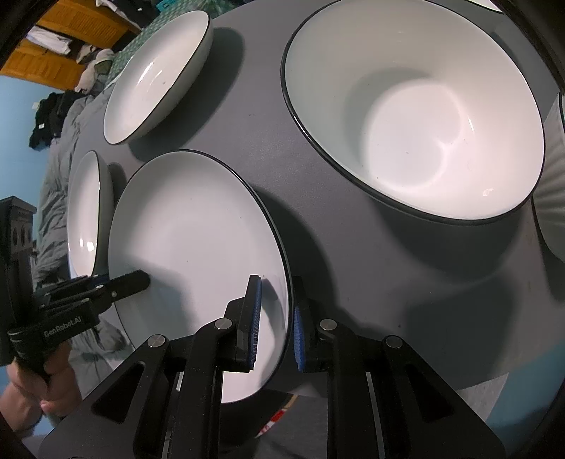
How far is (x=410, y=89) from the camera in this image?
0.304 feet

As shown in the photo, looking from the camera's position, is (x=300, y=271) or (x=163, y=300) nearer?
(x=300, y=271)

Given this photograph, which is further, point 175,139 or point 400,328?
point 175,139

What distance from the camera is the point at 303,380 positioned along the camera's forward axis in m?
0.118

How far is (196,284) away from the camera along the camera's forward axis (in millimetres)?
146

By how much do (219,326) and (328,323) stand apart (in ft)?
0.137

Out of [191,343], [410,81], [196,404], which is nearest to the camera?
[196,404]

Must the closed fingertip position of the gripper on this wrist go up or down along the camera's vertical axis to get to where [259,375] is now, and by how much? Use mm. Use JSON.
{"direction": "down", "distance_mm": 48}

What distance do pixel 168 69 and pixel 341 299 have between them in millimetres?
273

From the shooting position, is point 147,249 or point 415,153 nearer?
point 415,153

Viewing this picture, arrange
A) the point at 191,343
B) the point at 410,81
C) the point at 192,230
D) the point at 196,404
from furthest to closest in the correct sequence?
the point at 192,230 → the point at 410,81 → the point at 191,343 → the point at 196,404

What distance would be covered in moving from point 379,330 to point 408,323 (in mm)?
17

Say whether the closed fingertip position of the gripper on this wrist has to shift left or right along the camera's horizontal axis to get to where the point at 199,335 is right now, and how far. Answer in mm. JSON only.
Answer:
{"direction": "left", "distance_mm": 28}

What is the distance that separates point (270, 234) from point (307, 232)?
23 millimetres

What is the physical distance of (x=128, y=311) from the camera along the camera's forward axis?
0.152m

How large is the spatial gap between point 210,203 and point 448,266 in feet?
0.488

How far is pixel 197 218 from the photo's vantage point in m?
0.146

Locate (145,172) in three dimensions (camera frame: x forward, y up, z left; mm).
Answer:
(140, 43, 98)

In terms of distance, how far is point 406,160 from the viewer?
96 millimetres

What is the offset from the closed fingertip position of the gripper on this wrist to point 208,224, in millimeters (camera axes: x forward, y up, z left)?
(13, 40, 46)

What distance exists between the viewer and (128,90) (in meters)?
0.185

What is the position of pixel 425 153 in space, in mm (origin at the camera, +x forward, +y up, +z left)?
(92, 41, -81)

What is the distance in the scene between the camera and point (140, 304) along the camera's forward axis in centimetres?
15.7

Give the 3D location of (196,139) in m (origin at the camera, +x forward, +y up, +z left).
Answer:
(0.153, 0.071, 0.062)

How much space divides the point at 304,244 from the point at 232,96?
0.401 feet

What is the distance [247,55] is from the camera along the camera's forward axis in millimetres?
139

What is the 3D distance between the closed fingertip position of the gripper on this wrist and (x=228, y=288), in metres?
0.032
